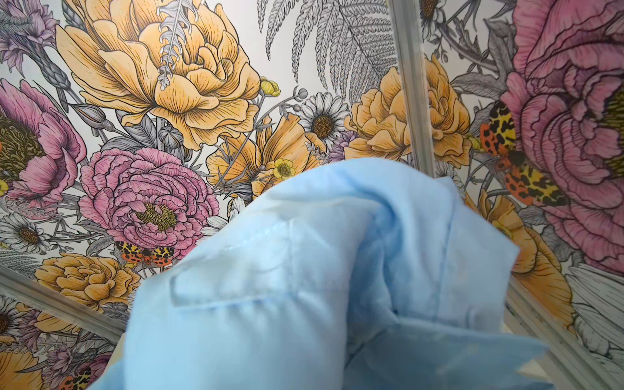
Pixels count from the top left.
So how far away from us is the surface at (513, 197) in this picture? 36.2 centimetres.
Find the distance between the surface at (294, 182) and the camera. 13.4 centimetres.
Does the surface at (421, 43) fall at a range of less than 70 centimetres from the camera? Yes.
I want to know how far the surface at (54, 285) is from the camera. 69.8 centimetres.
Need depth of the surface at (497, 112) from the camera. 32.4 centimetres.
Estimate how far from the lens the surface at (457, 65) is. 36.1 centimetres.
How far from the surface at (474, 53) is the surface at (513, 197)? 22.3 centimetres.
